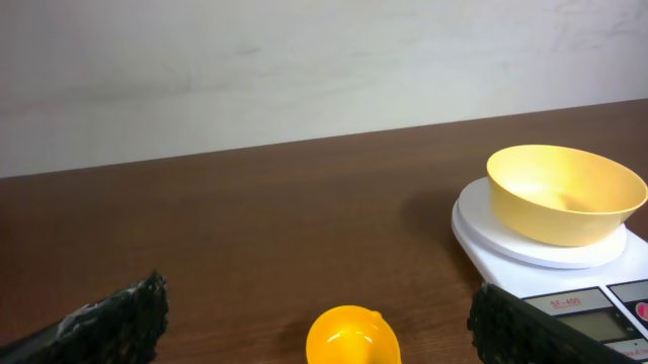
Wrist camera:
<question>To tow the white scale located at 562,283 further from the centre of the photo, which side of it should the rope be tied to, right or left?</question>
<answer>Right</answer>
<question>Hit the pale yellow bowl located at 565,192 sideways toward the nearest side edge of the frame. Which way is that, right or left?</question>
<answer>Right</answer>
